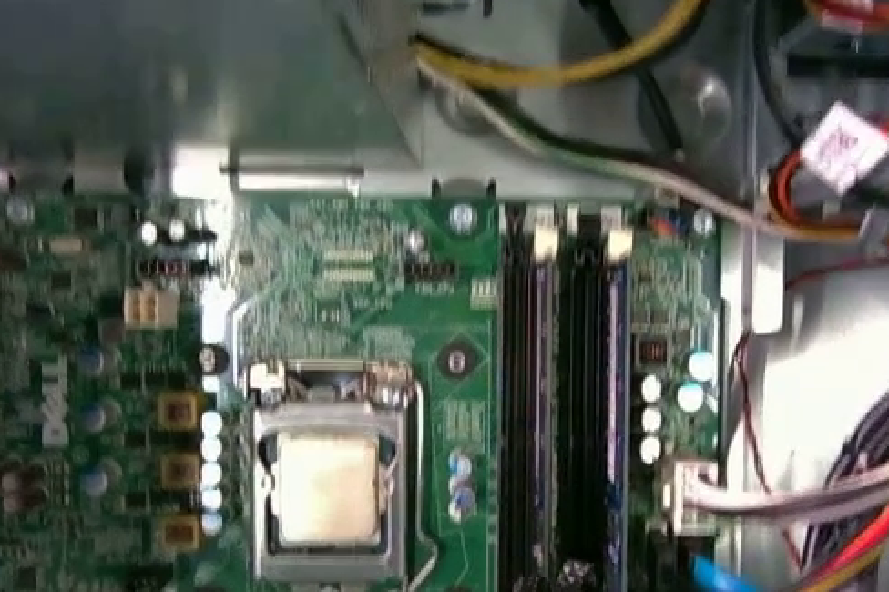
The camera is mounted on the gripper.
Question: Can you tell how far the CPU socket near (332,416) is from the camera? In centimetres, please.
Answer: 21.3

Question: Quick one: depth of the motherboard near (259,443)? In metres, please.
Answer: 0.212

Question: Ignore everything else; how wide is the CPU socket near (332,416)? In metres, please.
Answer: 0.045

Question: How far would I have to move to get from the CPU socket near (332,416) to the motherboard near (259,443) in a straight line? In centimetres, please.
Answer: 2.3

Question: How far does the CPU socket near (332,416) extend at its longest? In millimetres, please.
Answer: 66

